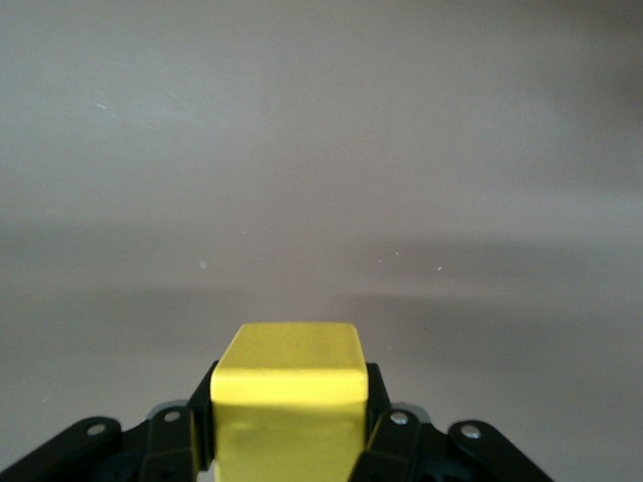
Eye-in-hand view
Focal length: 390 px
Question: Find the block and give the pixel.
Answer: (x=290, y=396)

